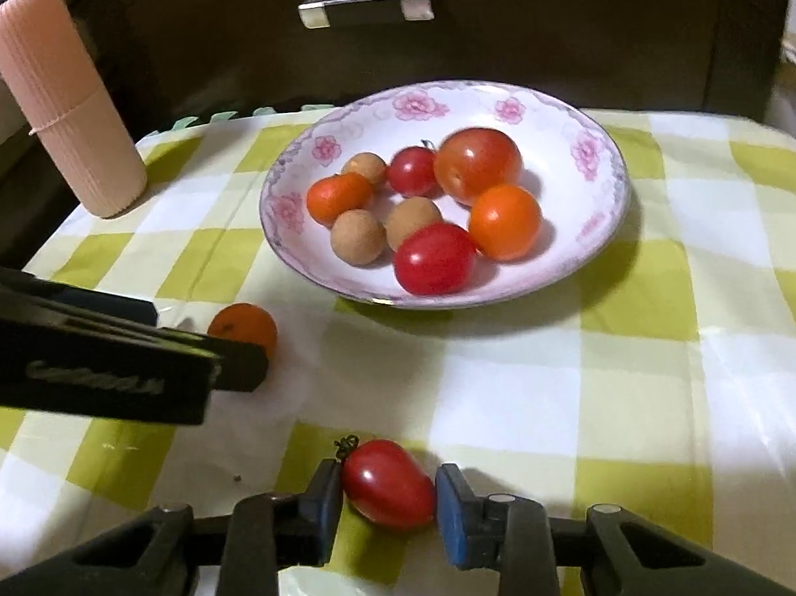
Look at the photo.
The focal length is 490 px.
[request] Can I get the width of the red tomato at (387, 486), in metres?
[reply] 0.030 metres wide.
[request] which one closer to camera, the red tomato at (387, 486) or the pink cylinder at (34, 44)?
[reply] The red tomato is closer.
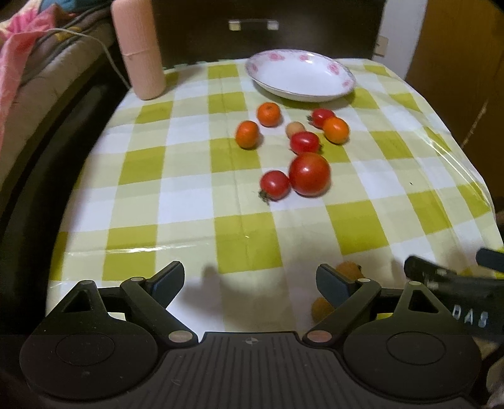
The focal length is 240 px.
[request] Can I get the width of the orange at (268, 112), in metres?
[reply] 0.031 metres wide.
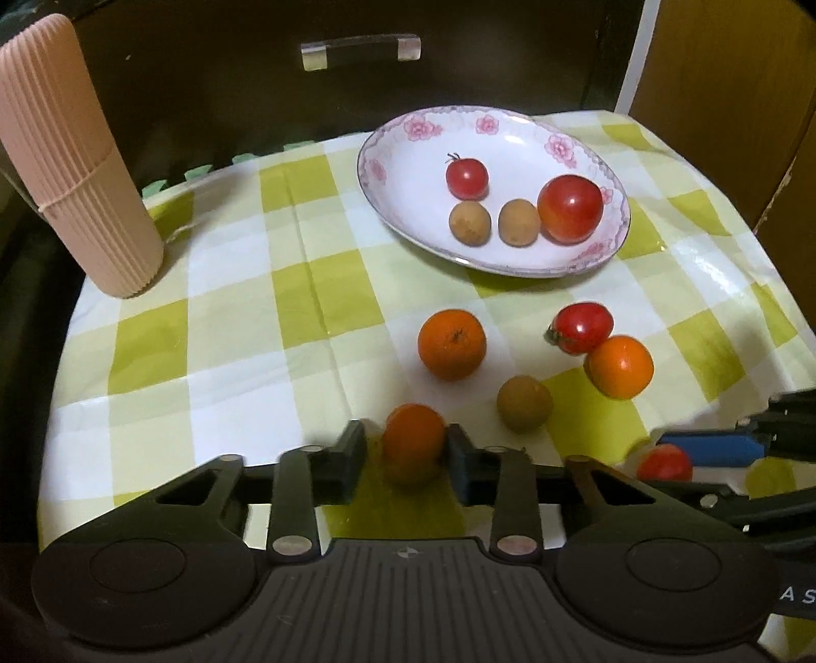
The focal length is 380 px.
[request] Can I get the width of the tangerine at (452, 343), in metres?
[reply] 0.033 metres wide.
